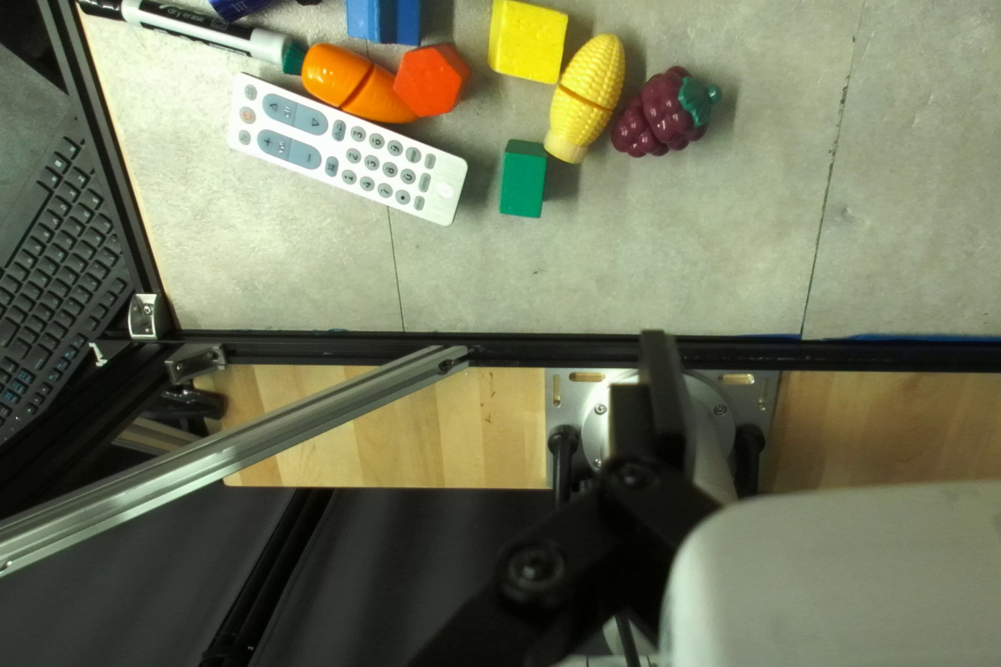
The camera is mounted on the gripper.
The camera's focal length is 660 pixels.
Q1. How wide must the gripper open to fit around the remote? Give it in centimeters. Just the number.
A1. 4.7

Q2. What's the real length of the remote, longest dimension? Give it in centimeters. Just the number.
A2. 14.8

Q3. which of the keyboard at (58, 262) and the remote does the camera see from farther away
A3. keyboard

